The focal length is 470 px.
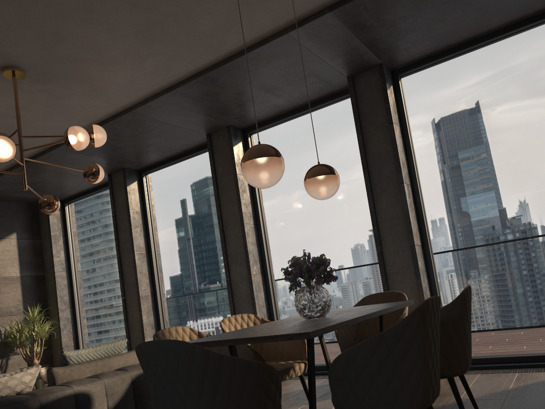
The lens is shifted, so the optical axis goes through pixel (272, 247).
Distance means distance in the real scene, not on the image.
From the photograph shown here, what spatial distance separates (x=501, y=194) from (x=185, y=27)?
3.07m

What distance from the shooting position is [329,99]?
5.17 metres

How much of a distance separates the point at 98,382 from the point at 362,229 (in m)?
3.09

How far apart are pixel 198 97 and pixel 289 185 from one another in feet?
4.75

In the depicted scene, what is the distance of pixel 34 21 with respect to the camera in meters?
3.27

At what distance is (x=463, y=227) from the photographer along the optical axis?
4.45 meters

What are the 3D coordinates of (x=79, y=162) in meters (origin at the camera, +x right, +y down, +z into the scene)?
(-2.51, -1.11, 6.12)

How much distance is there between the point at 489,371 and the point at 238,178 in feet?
10.9

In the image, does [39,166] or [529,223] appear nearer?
[529,223]

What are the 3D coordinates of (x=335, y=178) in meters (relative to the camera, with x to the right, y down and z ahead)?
(0.40, -0.45, 3.04)

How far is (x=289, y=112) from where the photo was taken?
17.9 feet

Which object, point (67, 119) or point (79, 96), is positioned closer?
point (79, 96)

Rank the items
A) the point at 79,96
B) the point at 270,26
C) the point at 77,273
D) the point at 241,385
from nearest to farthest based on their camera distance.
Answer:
the point at 241,385 < the point at 270,26 < the point at 79,96 < the point at 77,273

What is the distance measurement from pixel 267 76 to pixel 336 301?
244cm

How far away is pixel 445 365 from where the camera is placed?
2.42 m

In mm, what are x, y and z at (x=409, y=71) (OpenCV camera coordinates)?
(1373, -1762, 4708)

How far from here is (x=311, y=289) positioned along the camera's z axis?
106 inches

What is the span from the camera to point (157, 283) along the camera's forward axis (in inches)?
263

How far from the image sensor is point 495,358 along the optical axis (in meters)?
4.25

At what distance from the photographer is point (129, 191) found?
662 centimetres

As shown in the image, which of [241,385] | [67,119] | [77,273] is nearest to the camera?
[241,385]

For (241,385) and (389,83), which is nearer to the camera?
(241,385)

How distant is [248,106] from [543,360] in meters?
3.78
